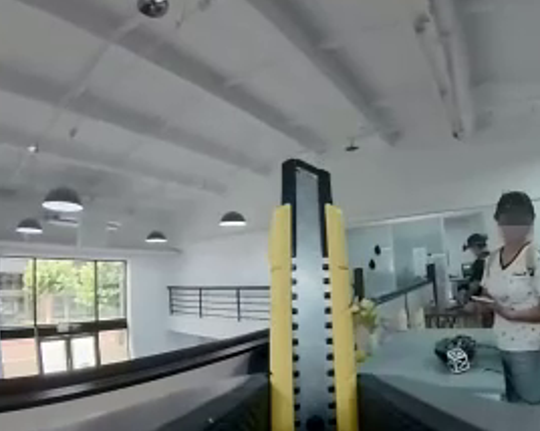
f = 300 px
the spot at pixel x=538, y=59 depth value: 102 in.
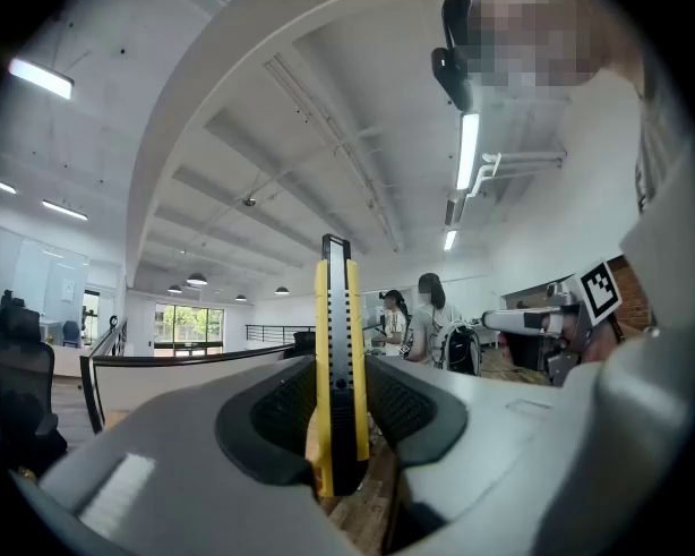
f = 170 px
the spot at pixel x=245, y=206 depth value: 134 in.
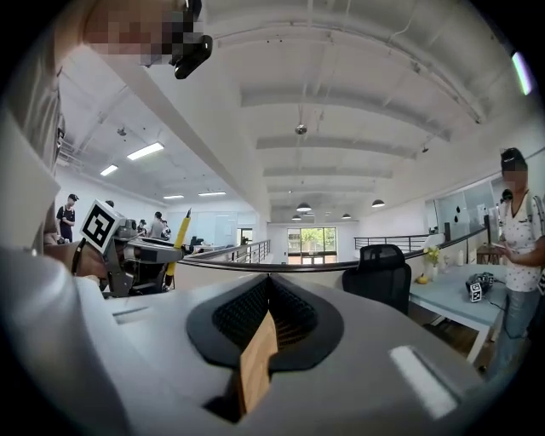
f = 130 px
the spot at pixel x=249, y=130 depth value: 115 in.
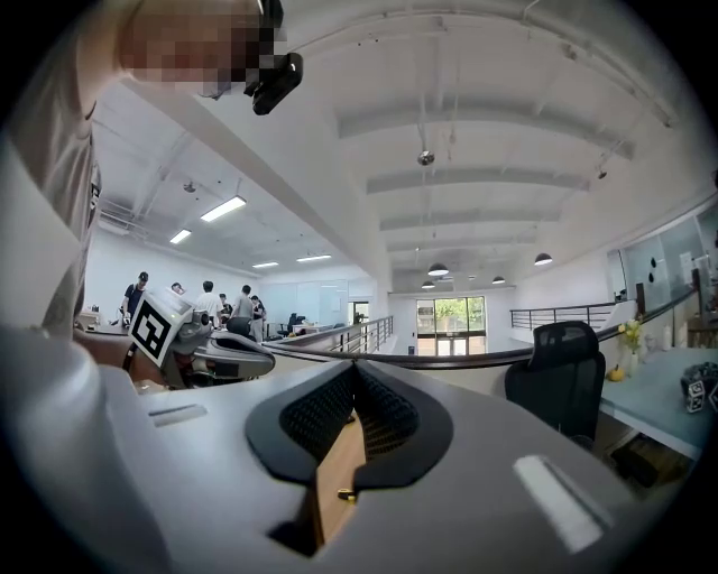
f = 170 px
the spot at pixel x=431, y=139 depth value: 82 in.
